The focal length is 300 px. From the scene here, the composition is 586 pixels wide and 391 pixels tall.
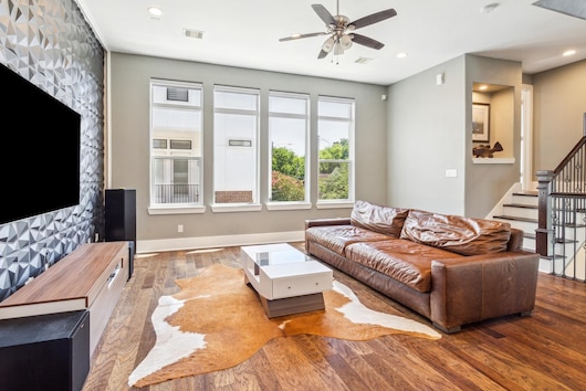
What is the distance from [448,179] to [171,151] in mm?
4654

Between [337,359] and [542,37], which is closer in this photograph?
[337,359]

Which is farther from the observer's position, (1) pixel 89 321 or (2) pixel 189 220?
(2) pixel 189 220

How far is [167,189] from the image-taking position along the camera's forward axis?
4.86 metres

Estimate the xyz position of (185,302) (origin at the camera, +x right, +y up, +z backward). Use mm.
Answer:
(-1054, -1027, -2922)

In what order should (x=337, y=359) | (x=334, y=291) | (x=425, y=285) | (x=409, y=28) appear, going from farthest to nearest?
1. (x=409, y=28)
2. (x=334, y=291)
3. (x=425, y=285)
4. (x=337, y=359)

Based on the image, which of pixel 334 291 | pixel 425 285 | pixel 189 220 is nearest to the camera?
pixel 425 285

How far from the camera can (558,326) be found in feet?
8.54

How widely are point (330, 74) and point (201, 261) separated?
4057 millimetres

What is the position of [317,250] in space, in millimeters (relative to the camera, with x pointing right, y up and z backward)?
(336, -760, -4306)

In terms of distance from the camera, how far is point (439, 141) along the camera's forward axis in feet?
17.4

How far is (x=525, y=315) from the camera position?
278cm

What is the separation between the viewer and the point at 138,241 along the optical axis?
471cm

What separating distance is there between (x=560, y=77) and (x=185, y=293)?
726cm

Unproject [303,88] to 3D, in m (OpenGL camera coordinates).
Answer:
(0.19, 2.06, -5.67)

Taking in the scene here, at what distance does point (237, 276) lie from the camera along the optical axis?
3.64 m

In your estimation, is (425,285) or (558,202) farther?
(558,202)

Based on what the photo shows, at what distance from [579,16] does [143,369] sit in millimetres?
5741

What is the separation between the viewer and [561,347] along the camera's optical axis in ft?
7.52

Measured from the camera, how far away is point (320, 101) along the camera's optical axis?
590 cm

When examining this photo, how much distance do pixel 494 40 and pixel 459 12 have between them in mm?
1166

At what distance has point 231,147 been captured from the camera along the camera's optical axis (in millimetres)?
5227

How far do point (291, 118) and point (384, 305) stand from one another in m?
3.80
